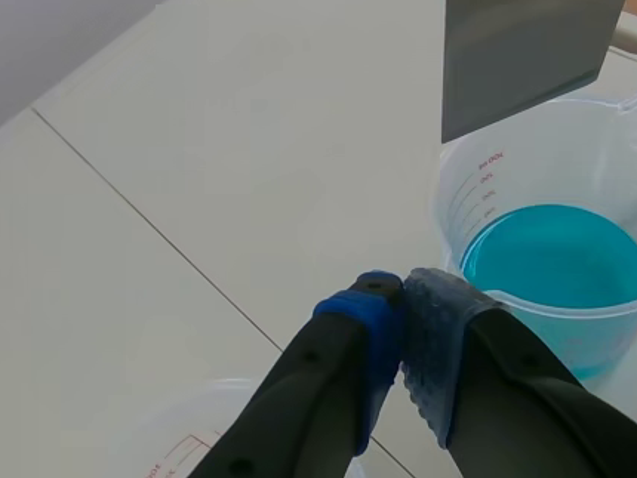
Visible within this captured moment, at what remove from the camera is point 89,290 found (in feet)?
1.115

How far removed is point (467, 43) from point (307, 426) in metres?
0.125

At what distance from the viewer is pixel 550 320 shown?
0.197m

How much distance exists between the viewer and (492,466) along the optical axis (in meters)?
0.083

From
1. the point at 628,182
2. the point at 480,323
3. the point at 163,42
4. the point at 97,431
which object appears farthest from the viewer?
the point at 163,42

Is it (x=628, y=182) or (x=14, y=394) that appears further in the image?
(x=14, y=394)

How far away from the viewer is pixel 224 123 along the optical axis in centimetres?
38.9

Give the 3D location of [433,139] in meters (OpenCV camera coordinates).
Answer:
(0.067, -0.057, 0.338)

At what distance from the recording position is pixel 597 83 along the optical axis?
33.3 centimetres

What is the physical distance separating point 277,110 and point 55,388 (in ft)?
0.692

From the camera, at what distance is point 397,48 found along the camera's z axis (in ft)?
1.275

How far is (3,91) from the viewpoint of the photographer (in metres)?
0.587

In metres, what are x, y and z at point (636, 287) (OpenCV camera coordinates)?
(0.129, 0.020, 0.229)

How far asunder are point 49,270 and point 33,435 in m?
0.102

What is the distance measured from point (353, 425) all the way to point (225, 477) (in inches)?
1.38

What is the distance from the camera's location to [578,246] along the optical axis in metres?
0.252

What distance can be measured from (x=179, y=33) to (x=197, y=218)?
0.180 m

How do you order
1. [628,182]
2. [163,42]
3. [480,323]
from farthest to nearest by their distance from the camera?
1. [163,42]
2. [628,182]
3. [480,323]

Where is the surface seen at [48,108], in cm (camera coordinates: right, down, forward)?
(-19.8, -9.5, 44.4)

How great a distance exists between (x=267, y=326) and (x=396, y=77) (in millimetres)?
182

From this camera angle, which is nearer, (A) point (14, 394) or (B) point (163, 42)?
(A) point (14, 394)

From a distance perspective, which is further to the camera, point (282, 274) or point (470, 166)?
point (282, 274)

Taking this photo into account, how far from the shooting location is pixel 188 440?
268mm
